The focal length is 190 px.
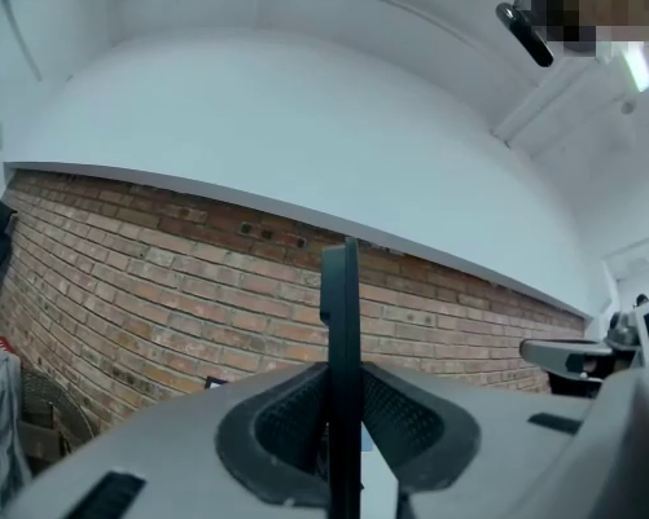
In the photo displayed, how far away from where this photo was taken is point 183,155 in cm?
53.8

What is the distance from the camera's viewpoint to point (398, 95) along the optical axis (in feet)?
3.058

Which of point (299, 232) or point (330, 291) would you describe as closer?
point (330, 291)

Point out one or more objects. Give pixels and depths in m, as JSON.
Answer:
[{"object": "thin dark slab", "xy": [341, 360], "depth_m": 0.100}]

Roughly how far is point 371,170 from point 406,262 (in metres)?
0.375

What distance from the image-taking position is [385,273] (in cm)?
69.0

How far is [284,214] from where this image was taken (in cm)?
61.5

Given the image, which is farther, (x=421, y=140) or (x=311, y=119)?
(x=421, y=140)

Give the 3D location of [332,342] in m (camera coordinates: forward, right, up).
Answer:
(0.104, 0.004, -0.046)

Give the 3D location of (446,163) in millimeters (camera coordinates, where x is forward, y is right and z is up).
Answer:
(783, 579, 469)

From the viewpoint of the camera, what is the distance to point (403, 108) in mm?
881

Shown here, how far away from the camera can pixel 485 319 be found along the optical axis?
2.329 feet

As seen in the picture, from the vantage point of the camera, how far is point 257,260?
24.49 inches

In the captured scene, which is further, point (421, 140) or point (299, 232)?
point (421, 140)

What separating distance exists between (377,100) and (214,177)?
91.4cm

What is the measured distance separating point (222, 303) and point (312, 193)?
435 millimetres

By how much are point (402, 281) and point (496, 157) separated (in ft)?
4.154

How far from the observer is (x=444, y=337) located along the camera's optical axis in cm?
65.0
